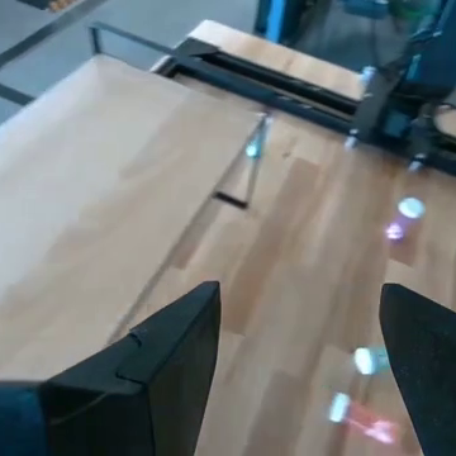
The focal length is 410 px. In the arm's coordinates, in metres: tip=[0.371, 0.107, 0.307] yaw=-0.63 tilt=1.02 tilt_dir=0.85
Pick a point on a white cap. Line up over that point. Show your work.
White cap: pixel (411, 207)
Going straight down, the gripper lands at: (246, 441)
Error right in the picture ≈ 0.199 m
Error up in the picture ≈ 0.281 m
Picture right, in the arm's axes = (cos(yaw), sin(yaw)) = (cos(-0.63), sin(-0.63)) = (0.808, -0.589)
Picture up, in the arm's axes = (-sin(yaw), cos(yaw)) = (0.589, 0.808)
Move = error right × picture right + error up × picture up = 0.199 × (0.808, -0.589) + 0.281 × (0.589, 0.808) = (0.326, 0.110) m
New position = tip + move = (0.371, 0.107) + (0.326, 0.110) = (0.697, 0.217) m
Distance to move = √(0.326² + 0.110²) = 0.344 m
Lined up before moving (within 0.02 m)? 0.344 ≥ 0.02, so no
